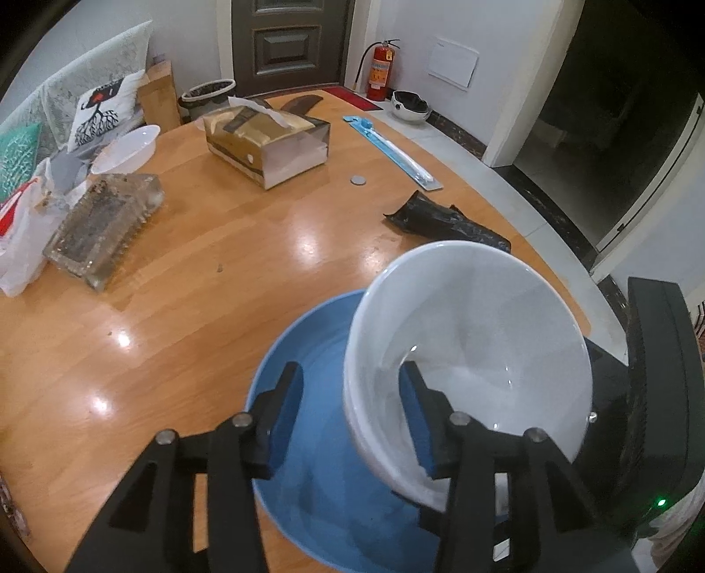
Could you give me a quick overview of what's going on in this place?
It's an indoor room seen from behind a black gripper, which is by a big white bowl and a round blue dish. Various items are scattered around, including a box of tissues and a dark crumpled item. In the background there are a dark door, a pale wall and some cushions off to the left.

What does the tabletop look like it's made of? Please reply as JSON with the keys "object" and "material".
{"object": "tabletop", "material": "wood"}

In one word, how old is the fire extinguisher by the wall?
Unknown

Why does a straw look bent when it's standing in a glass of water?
Light refracts between water and air.

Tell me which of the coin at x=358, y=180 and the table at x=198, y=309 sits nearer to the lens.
the table

